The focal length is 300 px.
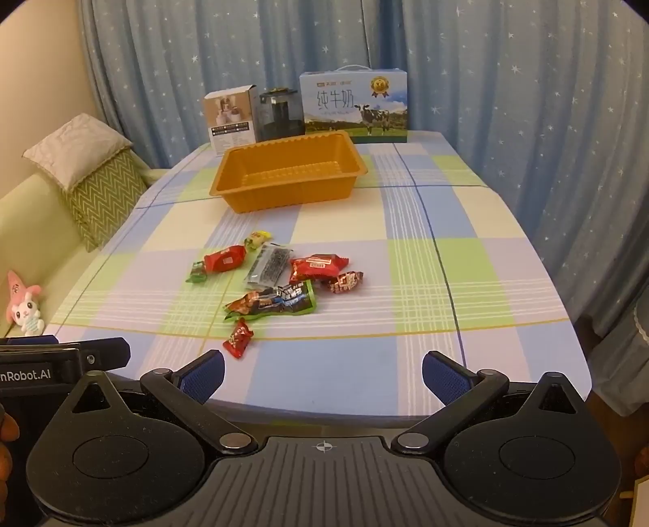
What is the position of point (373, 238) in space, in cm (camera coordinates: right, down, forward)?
(7.6, -6.4, 45.0)

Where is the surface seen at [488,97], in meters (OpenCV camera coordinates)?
(0.512, -0.569, 0.712)

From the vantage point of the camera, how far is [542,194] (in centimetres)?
87.5

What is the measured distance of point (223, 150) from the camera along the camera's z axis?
776 millimetres

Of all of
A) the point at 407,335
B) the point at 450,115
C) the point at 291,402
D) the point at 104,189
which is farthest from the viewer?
the point at 104,189

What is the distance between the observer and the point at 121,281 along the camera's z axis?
0.43m

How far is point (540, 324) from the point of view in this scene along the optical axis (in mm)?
299

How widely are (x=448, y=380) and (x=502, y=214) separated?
0.48 meters

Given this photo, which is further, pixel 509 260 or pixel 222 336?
pixel 509 260

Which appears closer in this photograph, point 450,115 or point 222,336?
point 222,336

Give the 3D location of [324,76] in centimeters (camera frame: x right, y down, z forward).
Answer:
(0.4, -51.0, 63.4)

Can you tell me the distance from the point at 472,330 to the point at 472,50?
0.85 metres

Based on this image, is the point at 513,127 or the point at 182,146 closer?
the point at 513,127

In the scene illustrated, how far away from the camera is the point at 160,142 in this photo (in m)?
1.32

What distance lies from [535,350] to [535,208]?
0.93 metres

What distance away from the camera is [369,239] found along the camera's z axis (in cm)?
44.7

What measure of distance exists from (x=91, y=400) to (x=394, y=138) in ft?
2.73

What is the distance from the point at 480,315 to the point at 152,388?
343mm

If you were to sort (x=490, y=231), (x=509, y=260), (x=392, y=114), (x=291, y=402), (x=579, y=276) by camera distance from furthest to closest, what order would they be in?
(x=579, y=276) > (x=392, y=114) > (x=490, y=231) > (x=509, y=260) > (x=291, y=402)

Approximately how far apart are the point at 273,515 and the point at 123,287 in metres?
0.50

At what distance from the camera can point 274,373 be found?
11.79 inches

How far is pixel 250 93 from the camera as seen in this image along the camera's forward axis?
0.68 meters

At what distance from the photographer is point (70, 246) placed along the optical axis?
106.9 centimetres
